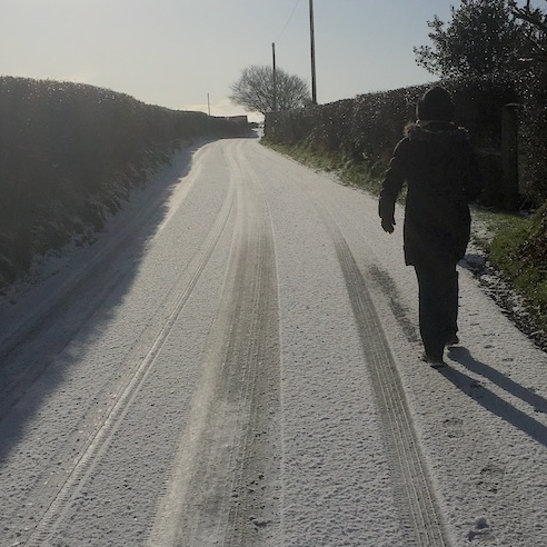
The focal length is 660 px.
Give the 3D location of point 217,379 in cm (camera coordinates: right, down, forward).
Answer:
(-38, 72, 464)

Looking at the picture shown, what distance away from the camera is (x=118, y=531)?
303cm

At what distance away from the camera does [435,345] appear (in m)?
4.73

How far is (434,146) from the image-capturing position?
4674mm

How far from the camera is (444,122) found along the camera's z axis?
4.71 metres

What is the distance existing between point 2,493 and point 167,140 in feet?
92.3

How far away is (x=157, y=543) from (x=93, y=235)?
794 cm

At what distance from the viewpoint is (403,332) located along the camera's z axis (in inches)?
212

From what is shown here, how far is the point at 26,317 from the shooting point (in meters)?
6.55

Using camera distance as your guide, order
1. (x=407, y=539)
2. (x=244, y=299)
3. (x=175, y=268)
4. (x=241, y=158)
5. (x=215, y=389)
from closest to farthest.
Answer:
1. (x=407, y=539)
2. (x=215, y=389)
3. (x=244, y=299)
4. (x=175, y=268)
5. (x=241, y=158)

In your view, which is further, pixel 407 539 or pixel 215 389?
pixel 215 389

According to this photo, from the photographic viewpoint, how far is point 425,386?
14.3ft

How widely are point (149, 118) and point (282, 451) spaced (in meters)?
22.8

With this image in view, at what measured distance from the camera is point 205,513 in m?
3.12

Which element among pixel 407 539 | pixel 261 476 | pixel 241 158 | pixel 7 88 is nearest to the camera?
pixel 407 539

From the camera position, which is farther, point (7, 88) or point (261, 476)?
point (7, 88)

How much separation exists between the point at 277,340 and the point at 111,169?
10.6 m

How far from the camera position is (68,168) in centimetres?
1203

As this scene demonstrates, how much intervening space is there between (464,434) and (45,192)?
8.13 m

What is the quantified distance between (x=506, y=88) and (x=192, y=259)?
592cm

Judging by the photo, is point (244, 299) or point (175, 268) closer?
point (244, 299)

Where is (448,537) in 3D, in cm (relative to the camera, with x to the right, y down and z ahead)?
(74, 111, 284)

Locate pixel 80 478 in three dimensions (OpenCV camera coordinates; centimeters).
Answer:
(-96, 102, 349)
